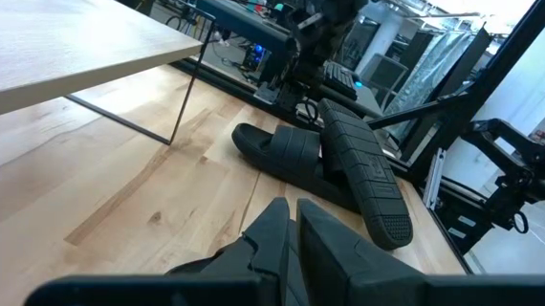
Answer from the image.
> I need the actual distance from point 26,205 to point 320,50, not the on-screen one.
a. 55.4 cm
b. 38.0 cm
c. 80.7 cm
a. 55.4 cm
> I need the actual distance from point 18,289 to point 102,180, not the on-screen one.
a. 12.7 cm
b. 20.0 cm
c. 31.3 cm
a. 12.7 cm
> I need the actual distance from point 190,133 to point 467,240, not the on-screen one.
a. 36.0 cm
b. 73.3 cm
b. 73.3 cm
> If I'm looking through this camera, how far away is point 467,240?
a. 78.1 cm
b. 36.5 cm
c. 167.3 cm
a. 78.1 cm
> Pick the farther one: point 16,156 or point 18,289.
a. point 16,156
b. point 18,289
a. point 16,156
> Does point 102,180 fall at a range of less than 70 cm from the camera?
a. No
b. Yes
b. Yes
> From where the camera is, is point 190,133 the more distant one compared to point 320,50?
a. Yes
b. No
b. No
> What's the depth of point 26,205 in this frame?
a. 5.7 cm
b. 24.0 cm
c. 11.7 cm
b. 24.0 cm
